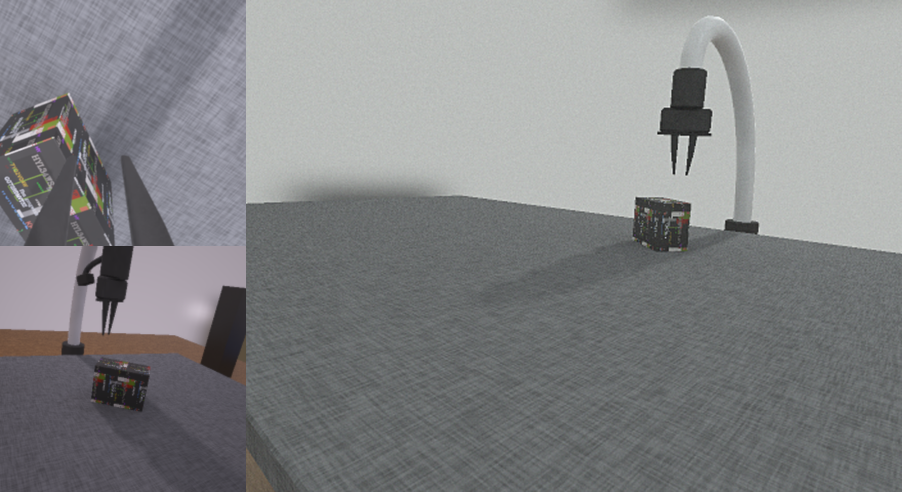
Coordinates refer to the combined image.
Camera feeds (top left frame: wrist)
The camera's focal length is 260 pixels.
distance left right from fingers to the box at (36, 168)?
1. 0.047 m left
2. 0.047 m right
1
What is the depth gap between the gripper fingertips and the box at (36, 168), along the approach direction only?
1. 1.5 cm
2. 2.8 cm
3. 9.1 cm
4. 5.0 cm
4
